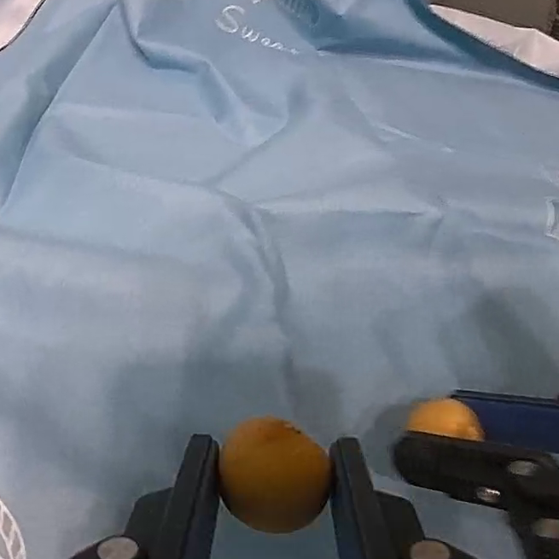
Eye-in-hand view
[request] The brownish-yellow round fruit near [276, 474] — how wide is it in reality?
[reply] ~2.3 centimeters.
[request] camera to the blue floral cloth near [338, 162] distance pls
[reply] ~28.2 centimeters.
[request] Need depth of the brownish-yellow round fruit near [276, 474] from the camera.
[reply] ~10.5 centimeters.
